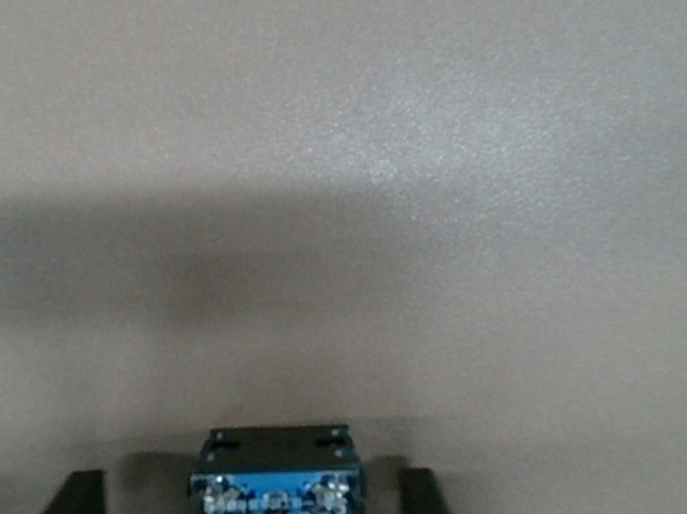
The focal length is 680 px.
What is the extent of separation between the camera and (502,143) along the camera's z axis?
0.157 m

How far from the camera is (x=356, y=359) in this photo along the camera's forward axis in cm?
15.8

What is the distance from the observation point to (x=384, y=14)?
15.3 centimetres

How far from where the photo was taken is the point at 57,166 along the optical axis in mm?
151

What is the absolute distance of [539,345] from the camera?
0.527 feet

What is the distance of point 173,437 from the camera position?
15.8 cm

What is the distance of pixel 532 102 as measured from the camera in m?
0.156

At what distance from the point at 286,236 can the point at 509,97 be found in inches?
2.34

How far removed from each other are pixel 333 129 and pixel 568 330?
0.071 metres

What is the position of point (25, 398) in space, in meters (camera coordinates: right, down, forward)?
(-0.074, 0.033, 0.154)

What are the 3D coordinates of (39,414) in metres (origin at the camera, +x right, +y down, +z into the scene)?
(-0.071, 0.037, 0.155)

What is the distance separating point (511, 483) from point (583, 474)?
0.056ft

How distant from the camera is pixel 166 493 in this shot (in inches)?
6.25

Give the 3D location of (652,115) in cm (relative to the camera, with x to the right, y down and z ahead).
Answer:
(7.0, -3.2, 15.8)

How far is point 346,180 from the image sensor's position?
6.10 inches

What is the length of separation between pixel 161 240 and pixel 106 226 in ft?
0.042

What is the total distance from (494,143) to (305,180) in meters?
0.043

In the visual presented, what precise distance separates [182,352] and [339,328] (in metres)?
0.037
